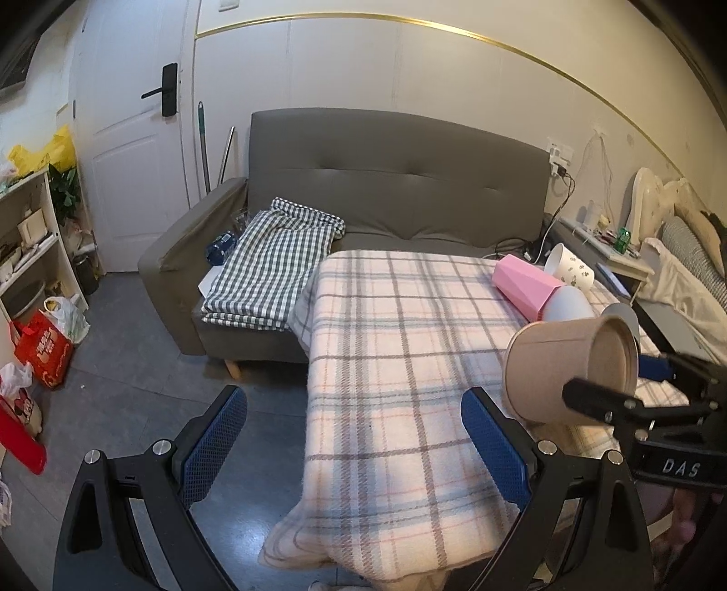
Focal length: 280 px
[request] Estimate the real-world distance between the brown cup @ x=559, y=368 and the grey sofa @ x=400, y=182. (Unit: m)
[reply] About 0.880 m.
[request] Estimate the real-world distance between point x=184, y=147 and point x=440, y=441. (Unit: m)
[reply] About 1.302 m.
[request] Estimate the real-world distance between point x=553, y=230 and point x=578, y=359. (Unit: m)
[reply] About 1.067 m.
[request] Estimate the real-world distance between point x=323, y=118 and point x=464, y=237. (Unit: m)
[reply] About 0.663 m.
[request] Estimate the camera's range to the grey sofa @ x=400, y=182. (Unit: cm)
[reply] About 87.7 cm.
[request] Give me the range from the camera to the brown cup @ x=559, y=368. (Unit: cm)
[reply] About 13.6 cm.
